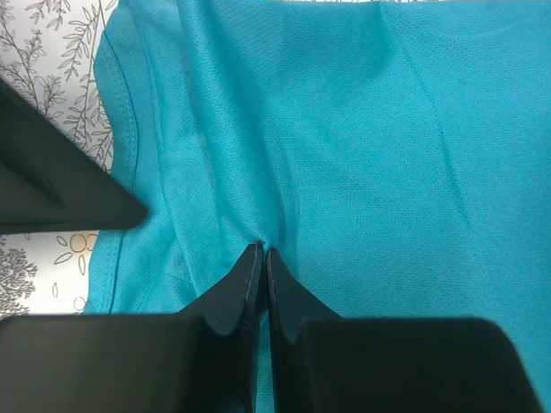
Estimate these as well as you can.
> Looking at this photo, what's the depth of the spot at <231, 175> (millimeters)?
Its depth is about 156 millimeters.
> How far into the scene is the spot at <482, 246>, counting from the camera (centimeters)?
Estimated at 17.0 centimeters.
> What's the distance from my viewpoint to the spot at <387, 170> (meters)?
Somewhere near 0.172 meters.
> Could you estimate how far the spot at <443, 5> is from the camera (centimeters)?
It's roughly 17.2 centimeters from the lens.
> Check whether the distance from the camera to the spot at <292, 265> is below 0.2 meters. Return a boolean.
true
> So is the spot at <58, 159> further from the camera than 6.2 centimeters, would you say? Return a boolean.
true
